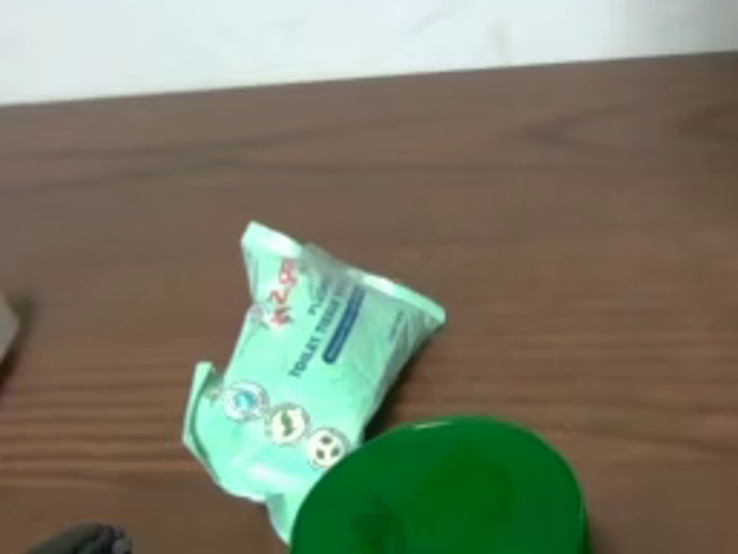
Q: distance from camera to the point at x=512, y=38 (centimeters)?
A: 60.2
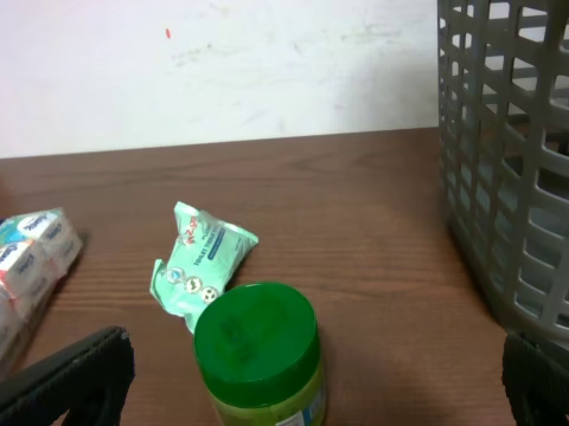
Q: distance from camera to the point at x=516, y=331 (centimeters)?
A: 26.0
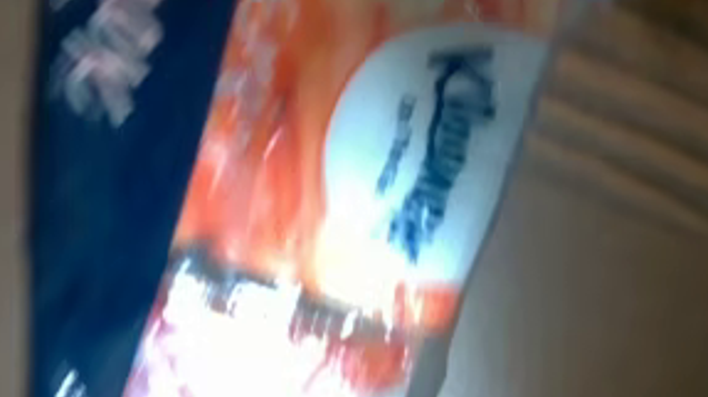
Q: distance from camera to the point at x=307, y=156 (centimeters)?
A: 11.0
